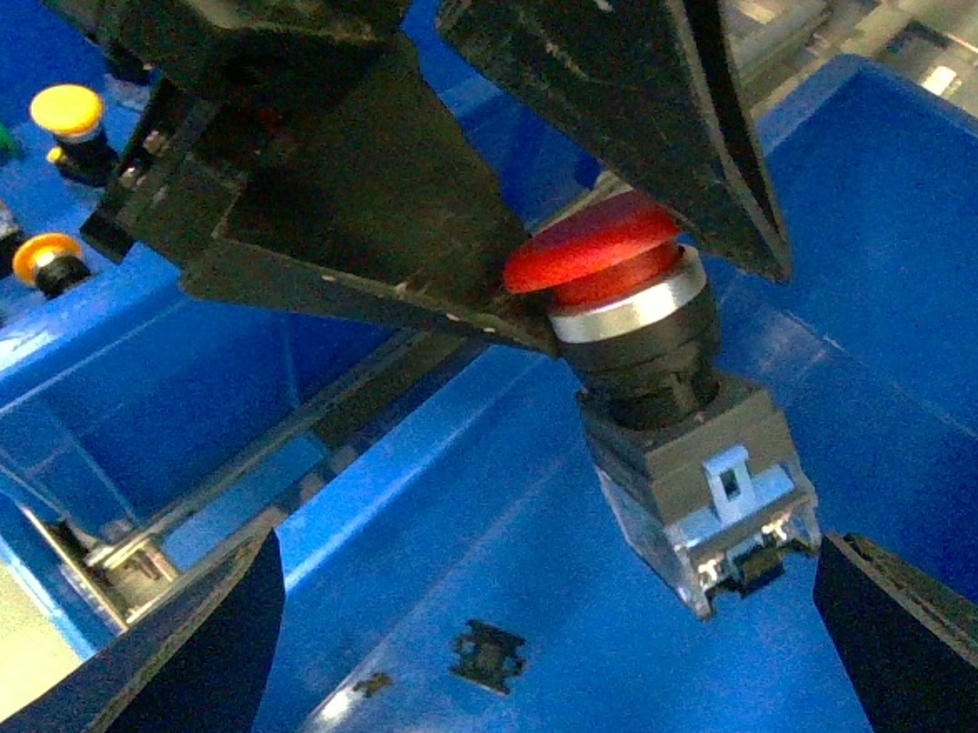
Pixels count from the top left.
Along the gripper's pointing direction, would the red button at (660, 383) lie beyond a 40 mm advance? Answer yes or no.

no

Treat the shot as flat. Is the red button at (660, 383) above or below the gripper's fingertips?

The red button at (660, 383) appears above the gripper's fingertips in the shot.

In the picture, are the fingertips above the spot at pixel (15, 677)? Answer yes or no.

Yes.

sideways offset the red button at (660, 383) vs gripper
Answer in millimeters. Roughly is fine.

The lateral offset of the red button at (660, 383) from the gripper fingertips is 21 mm right.

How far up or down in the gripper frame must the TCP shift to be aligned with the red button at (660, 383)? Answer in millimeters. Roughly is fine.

The tool-frame vertical offset from the gripper line to the red button at (660, 383) comes out to 15 mm up.

